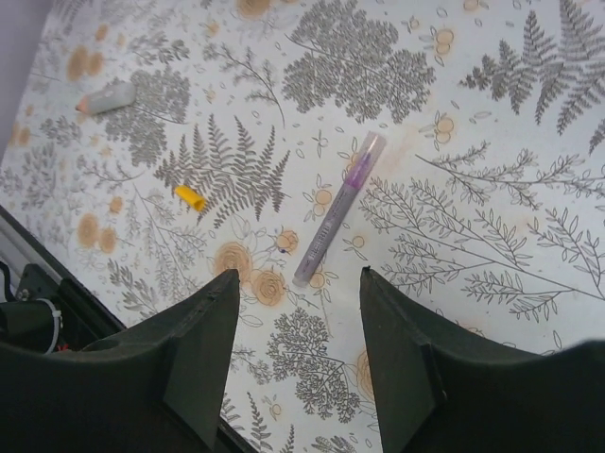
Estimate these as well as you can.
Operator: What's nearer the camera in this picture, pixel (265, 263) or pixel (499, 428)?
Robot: pixel (499, 428)
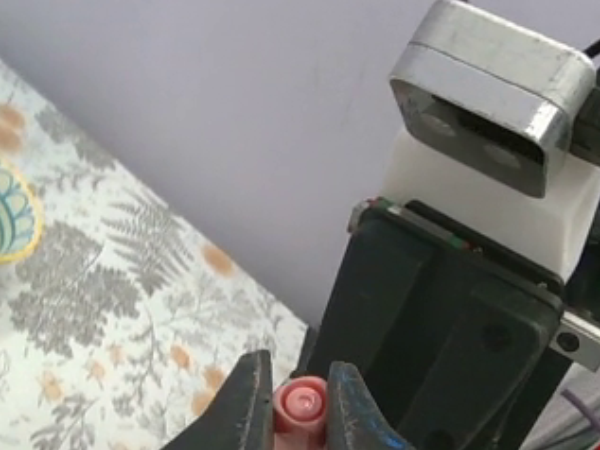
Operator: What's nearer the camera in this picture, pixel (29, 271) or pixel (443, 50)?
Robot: pixel (443, 50)
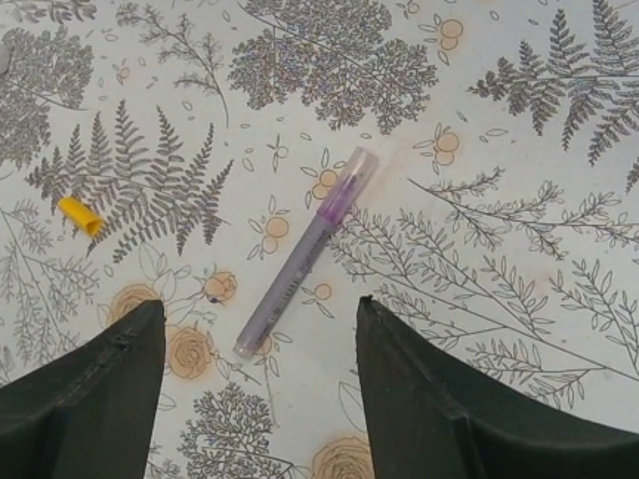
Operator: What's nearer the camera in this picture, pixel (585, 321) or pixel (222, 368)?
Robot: pixel (585, 321)
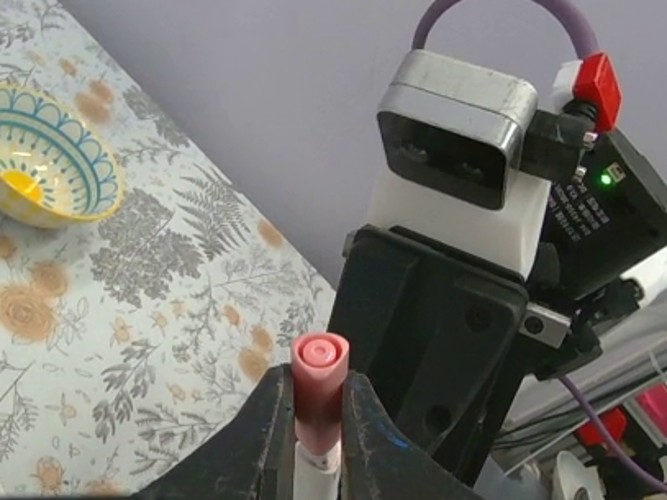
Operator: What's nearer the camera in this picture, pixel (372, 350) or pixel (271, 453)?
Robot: pixel (271, 453)
